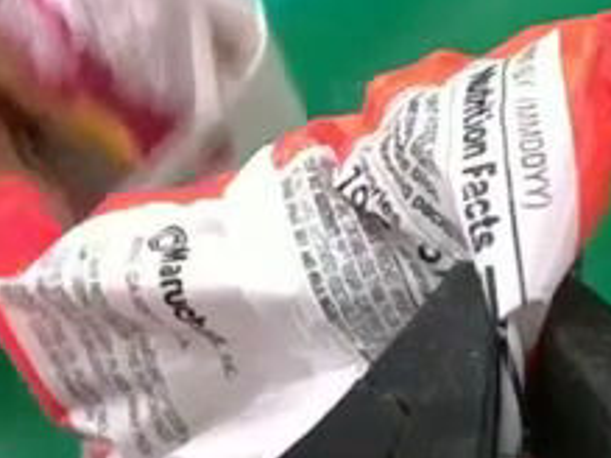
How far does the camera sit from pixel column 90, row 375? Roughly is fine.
14 centimetres
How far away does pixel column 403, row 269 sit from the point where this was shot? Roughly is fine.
11 centimetres
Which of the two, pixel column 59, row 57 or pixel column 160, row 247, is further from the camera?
pixel column 59, row 57
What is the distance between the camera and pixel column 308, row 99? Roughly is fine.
38 centimetres
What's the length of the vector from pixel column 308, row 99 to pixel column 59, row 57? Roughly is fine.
11 centimetres
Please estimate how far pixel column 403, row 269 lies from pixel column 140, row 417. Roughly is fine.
5 centimetres
